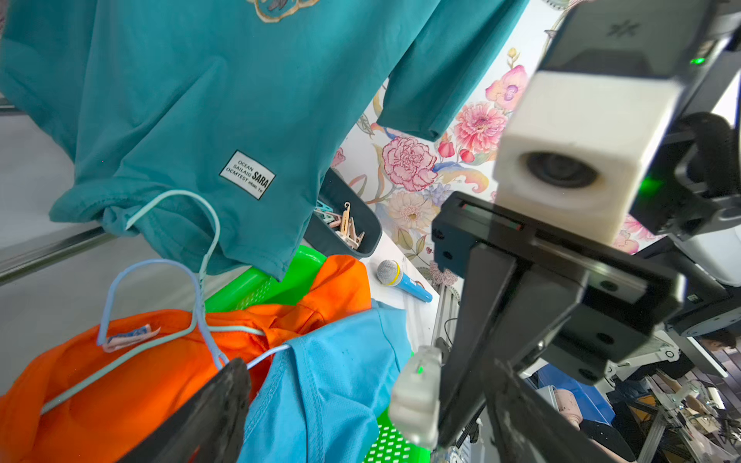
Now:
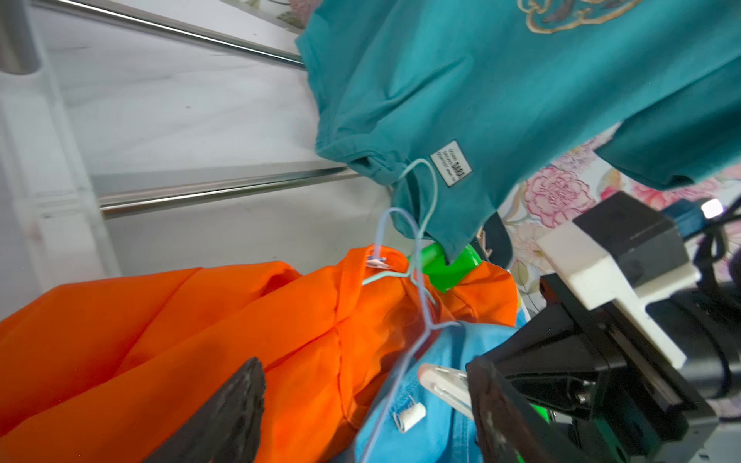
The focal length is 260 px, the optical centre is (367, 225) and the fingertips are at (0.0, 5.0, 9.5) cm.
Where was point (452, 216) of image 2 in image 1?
[267, 230]
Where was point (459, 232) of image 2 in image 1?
[279, 244]
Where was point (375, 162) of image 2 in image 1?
[110, 212]
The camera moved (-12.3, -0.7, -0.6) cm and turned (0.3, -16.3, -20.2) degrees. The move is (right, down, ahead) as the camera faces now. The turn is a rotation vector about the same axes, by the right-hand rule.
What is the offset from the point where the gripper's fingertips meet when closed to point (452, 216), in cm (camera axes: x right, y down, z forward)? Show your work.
Match in image 1: (267, 230)
Lens distortion: small
Without the rotation = (267, 230) rotated by (-0.3, 16.3, 20.2) degrees = (348, 211)
Shift in x = 348 − 452 = -104 px
Pixels from centre = 348 − 367 = -19 px
Depth = (focal length × move right − pixels from centre × move ahead) / shift = (260 × (-12.3) − (-19) × (-0.6)) / (-104) = (-3198 − 11.4) / (-104) = -3209.4 / (-104) = 30.9 cm
Right of the camera = (x − centre x) × depth / focal length = (452 − 367) × 30.9 / 260 = 10.1 cm
Down from the camera = (y − centre y) × depth / focal length = (216 − 225) × 30.9 / 260 = -1.1 cm
Offset = (right, down, depth) − fingertips = (10.1, -1.1, 30.9) − (0.0, 5.0, 9.5) = (10.1, -6.1, 21.4) cm
Between the fingers? no
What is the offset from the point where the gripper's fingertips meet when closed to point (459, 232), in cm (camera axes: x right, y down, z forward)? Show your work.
Match in image 1: (279, 244)
Lens distortion: small
Without the rotation = (279, 244) rotated by (-0.3, 16.3, 20.2) degrees = (353, 227)
Shift in x = 353 − 459 = -106 px
Pixels from centre = 353 − 367 = -14 px
Depth = (focal length × move right − pixels from centre × move ahead) / shift = (260 × (-12.3) − (-14) × (-0.6)) / (-106) = (-3198 − 8.4) / (-106) = -3206.4 / (-106) = 30.2 cm
Right of the camera = (x − centre x) × depth / focal length = (459 − 367) × 30.2 / 260 = 10.7 cm
Down from the camera = (y − centre y) × depth / focal length = (232 − 225) × 30.2 / 260 = 0.8 cm
Offset = (right, down, depth) − fingertips = (10.7, 0.8, 30.2) − (0.0, 5.0, 9.5) = (10.7, -4.2, 20.7) cm
Between the fingers? no
